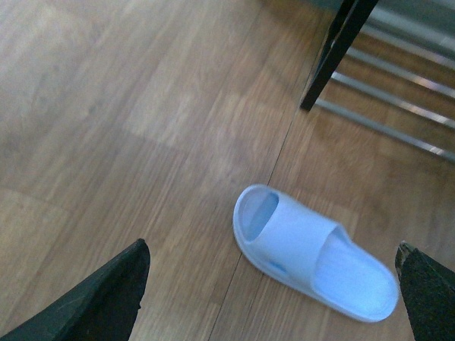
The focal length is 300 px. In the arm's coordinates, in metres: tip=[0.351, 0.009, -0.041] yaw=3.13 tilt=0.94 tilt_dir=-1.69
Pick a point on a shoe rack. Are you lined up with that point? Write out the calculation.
Shoe rack: pixel (338, 45)
Spot straight below the gripper: (205, 300)
Error right in the picture ≈ 0.135 m
Error up in the picture ≈ 0.293 m
Picture right, in the arm's axes = (cos(yaw), sin(yaw)) = (cos(3.13), sin(3.13)) = (-1.000, 0.012)
Picture up, in the arm's axes = (-sin(yaw), cos(yaw)) = (-0.012, -1.000)
Move = error right × picture right + error up × picture up = 0.135 × (-1.000, 0.012) + 0.293 × (-0.012, -1.000) = (-0.139, -0.291) m
Goal = tip + move = (0.351, 0.009) + (-0.139, -0.291) = (0.212, -0.282) m
Distance to move = √((-0.139)² + (-0.291)²) = 0.322 m
Lined up (within 0.02 m)? 0.322 ≥ 0.02, so no
